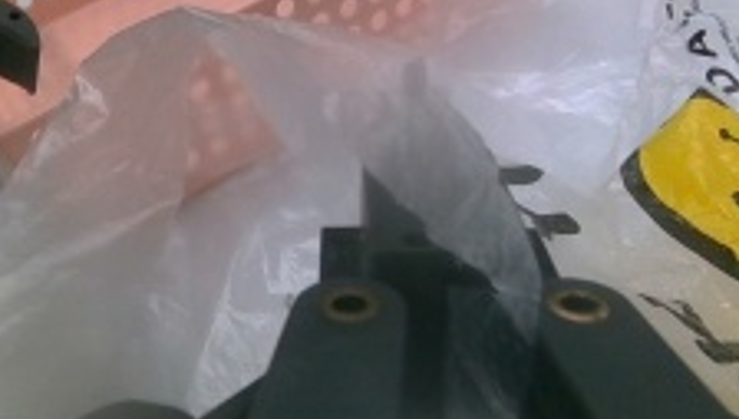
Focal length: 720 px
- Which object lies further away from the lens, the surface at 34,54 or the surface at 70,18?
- The surface at 70,18.
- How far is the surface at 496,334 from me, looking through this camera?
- Around 7.4 centimeters.
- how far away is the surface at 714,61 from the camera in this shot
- Around 28.8 centimeters.
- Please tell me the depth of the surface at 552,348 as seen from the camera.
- Around 6.6 centimeters.
